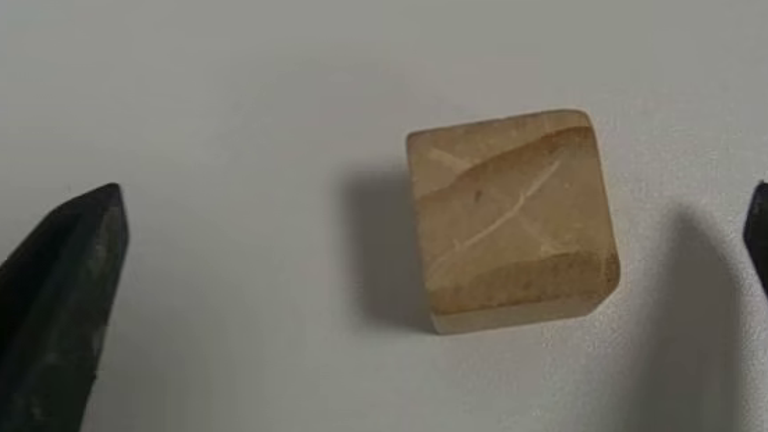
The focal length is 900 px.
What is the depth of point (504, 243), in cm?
11.6
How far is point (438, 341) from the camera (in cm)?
14.1
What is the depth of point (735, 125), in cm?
14.2
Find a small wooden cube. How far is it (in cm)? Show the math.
Location: (511, 221)
Endpoints: (416, 236), (609, 206)
Size in the image = sqrt((609 - 416)^2 + (236 - 206)^2) = 195 px
True size ≈ 2.5 cm
Distance from the camera = focal length * true size / size in the image = 900 * 2.5 / 195 = 11.5 cm
